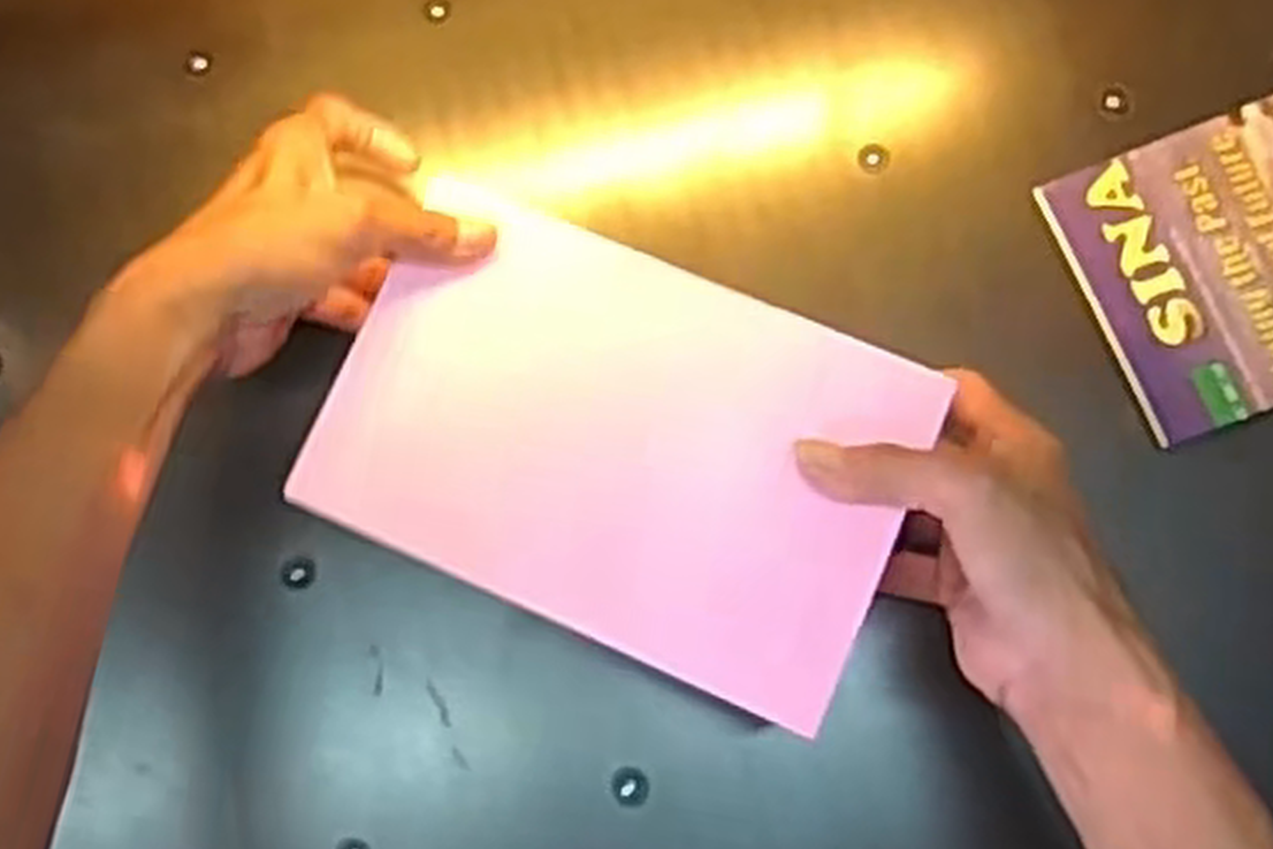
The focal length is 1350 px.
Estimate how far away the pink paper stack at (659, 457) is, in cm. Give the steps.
Edge pixels: (355, 335), (888, 563)
Real span ≈ 21.8 cm
Span in pixels = √((888 - 355)² + (563 - 335)²) = 580 px
Depth = focal length × real span / span in pixels = 1350 × 21.8 / 580 = 50.7 cm
